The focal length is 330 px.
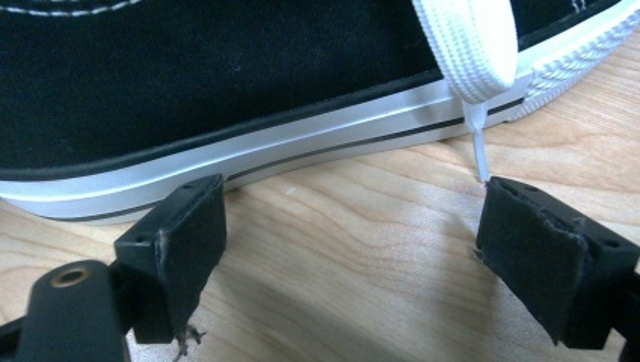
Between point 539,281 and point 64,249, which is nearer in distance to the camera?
point 539,281

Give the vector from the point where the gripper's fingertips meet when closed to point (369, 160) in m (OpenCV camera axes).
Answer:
(0.009, -0.014, 0.005)

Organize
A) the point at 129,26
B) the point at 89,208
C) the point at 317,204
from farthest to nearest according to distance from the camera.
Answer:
the point at 317,204 > the point at 89,208 > the point at 129,26

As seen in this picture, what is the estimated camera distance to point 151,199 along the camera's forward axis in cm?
8.8

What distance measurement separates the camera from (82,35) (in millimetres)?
65

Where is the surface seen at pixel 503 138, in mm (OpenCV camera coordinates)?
(68, -16, 121)

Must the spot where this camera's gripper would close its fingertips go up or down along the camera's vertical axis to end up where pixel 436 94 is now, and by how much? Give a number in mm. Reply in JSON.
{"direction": "up", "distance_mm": 32}

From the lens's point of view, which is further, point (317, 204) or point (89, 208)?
point (317, 204)

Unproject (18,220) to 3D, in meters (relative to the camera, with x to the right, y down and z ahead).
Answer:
(-0.098, 0.013, 0.106)

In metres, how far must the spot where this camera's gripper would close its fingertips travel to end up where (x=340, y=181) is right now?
0.006

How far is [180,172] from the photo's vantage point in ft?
0.284

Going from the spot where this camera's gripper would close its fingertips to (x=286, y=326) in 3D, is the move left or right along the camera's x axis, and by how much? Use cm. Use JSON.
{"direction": "left", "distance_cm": 1.8}

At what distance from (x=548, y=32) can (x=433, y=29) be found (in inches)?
2.08

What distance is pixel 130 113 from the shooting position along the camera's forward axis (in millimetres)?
74

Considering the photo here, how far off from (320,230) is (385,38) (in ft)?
0.194

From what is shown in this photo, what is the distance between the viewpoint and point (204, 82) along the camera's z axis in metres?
0.077

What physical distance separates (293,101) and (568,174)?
9.9 cm

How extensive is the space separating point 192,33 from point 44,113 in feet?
0.116

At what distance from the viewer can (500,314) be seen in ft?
0.304

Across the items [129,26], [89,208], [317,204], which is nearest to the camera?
[129,26]

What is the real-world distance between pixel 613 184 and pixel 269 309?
12.1 centimetres

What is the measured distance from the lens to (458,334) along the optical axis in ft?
0.297

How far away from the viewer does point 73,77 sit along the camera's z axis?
6.7 cm

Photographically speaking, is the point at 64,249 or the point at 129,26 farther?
the point at 64,249

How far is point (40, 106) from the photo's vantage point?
0.222ft

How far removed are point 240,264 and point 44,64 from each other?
2.67 inches

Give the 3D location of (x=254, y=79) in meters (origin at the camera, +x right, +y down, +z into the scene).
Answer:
(-0.016, -0.025, 0.080)
